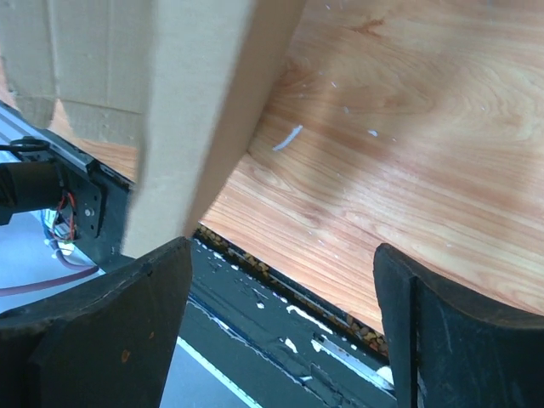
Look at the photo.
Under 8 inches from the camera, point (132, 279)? Yes
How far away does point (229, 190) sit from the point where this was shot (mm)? Looks like 337 millimeters.
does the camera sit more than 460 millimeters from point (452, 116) No
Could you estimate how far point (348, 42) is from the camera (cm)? Roughly 25.2 centimeters.
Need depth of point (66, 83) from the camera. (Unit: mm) Somewhere near 267 millimeters.
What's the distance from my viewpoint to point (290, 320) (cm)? Its depth is about 32.0 centimeters.
